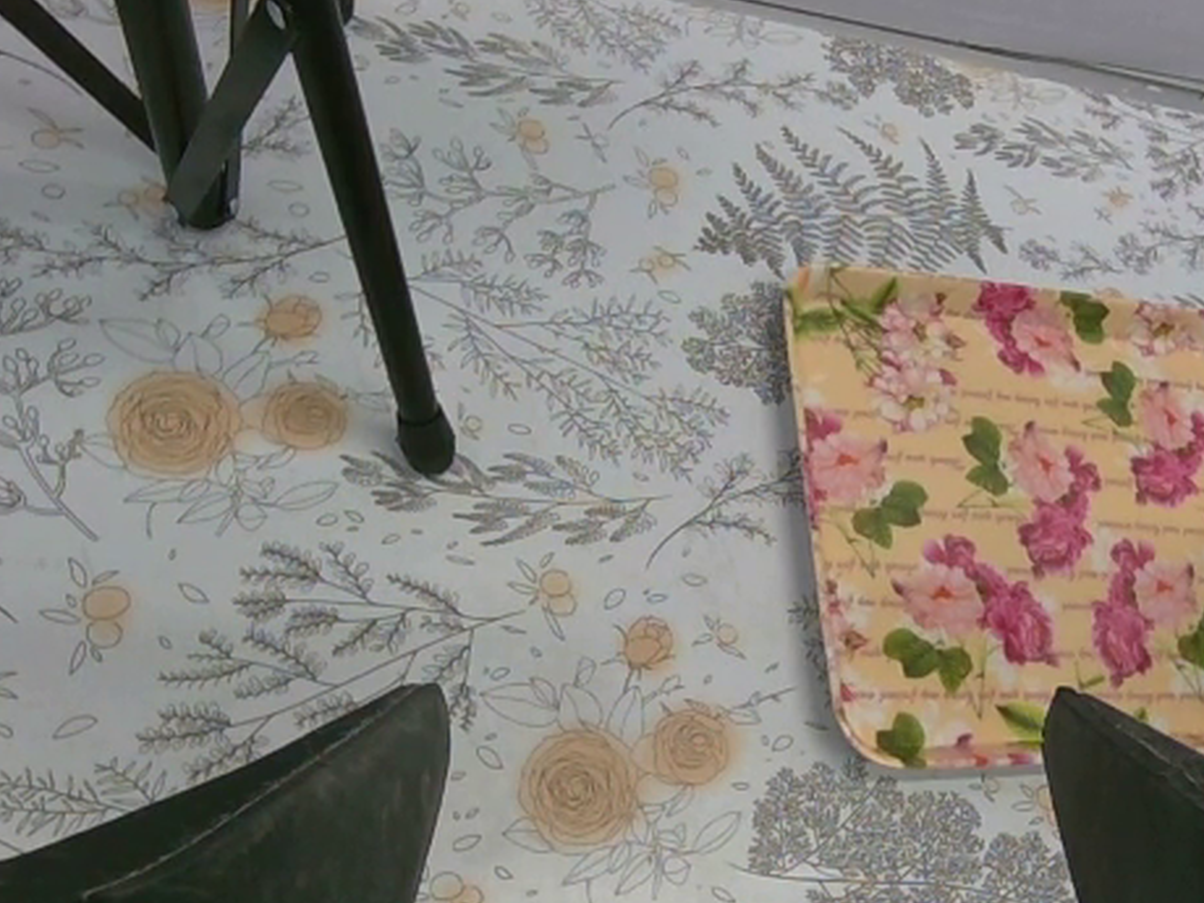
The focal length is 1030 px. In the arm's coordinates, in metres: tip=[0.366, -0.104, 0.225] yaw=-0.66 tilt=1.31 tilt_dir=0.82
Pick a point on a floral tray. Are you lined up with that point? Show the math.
Floral tray: at (1082, 490)
Going straight down, the gripper lands at: (543, 893)
Gap right in the image ≈ 0.213 m
Gap up in the image ≈ 0.178 m
Image right, in the arm's axes = (cos(yaw), sin(yaw)) = (cos(-0.66), sin(-0.66)) = (0.790, -0.613)
Image up, in the arm's axes = (-sin(yaw), cos(yaw)) = (0.613, 0.790)
Move = gap right · image right + gap up · image up = 0.213 · (0.790, -0.613) + 0.178 · (0.613, 0.790) = (0.277, 0.010) m
Target = tip + move = (0.366, -0.104) + (0.277, 0.010) = (0.643, -0.094) m
Distance to move = √(0.277² + 0.010²) = 0.277 m
Lined up (within 0.02 m)? 0.277 ≥ 0.02, so no
